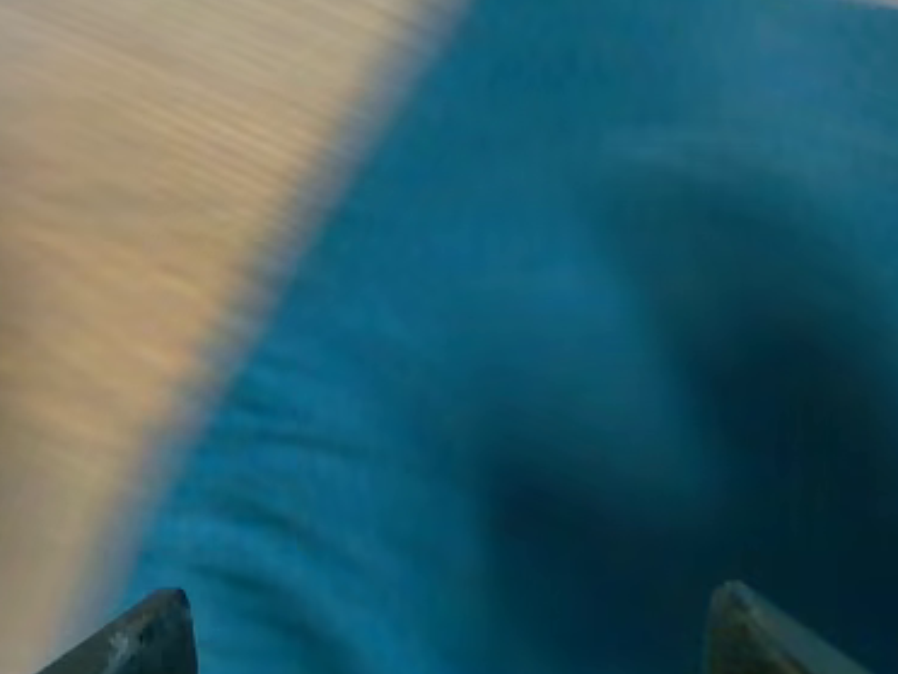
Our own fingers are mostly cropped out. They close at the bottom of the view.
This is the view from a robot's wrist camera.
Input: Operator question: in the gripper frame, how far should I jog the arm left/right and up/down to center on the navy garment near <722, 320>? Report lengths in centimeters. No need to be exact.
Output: 10 cm right, then 3 cm down
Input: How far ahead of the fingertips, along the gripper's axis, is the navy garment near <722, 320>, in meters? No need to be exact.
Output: 0.18 m
